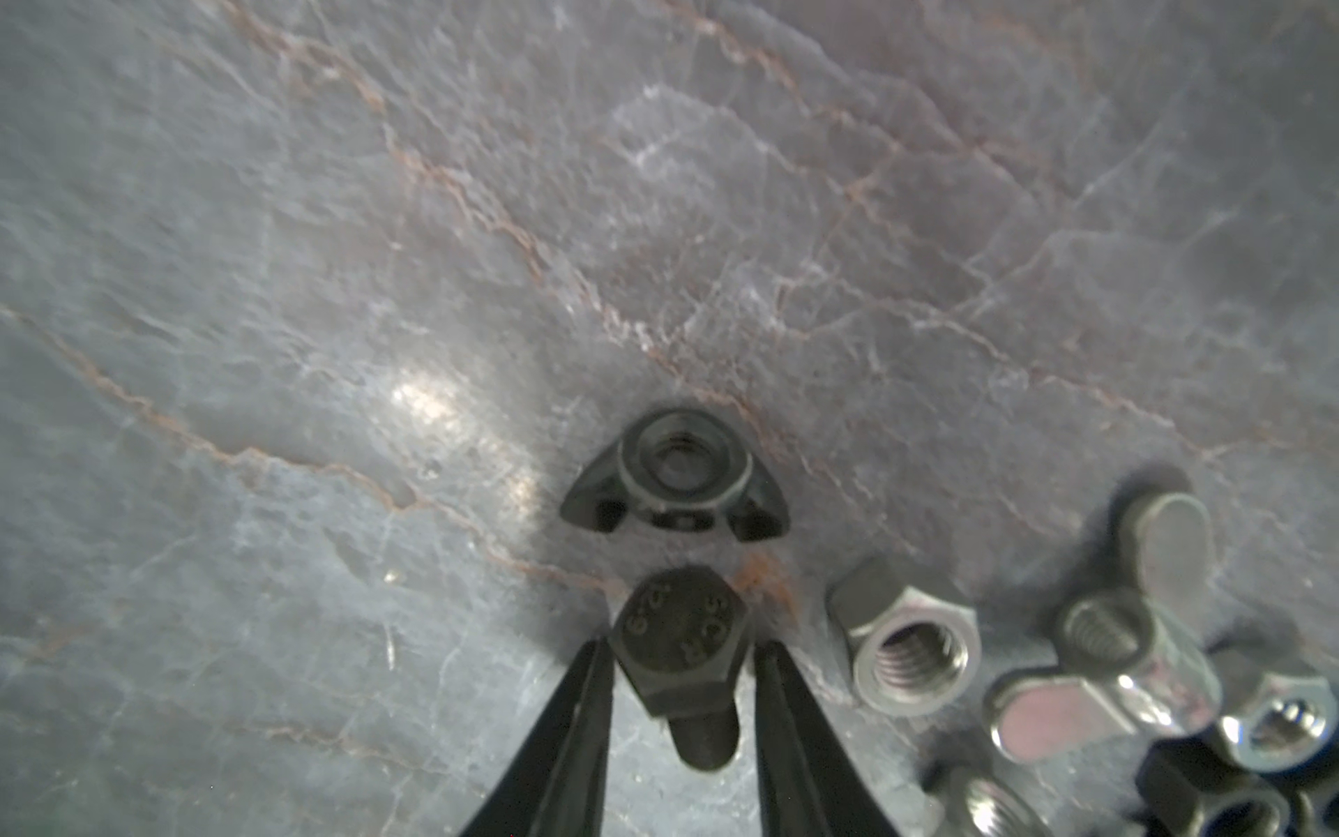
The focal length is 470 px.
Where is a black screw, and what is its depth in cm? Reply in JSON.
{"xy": [684, 681], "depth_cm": 7.9}
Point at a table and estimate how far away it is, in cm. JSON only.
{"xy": [290, 289], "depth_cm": 7.5}
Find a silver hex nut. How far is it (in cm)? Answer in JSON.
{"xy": [909, 652], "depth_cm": 8.9}
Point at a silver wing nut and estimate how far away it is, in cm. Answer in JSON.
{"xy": [1116, 666], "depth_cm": 8.3}
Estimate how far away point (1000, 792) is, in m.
0.10
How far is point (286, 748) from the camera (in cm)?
9.9
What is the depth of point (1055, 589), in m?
0.10
